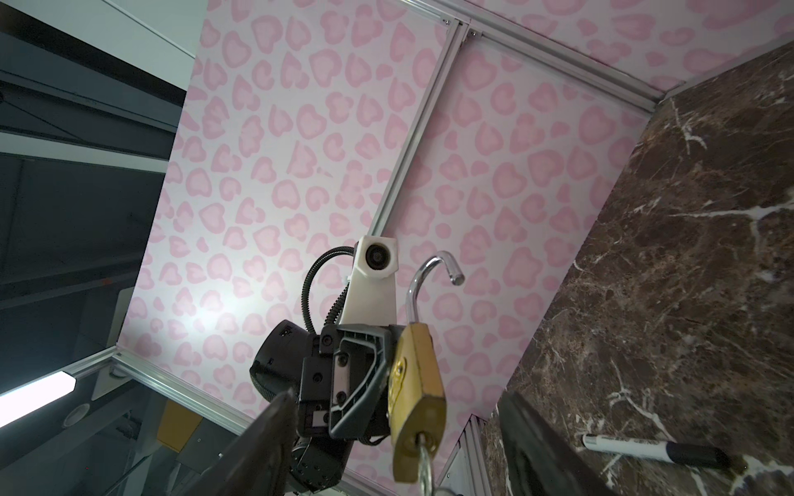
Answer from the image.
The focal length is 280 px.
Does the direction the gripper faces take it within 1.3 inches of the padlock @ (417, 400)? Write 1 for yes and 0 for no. 1
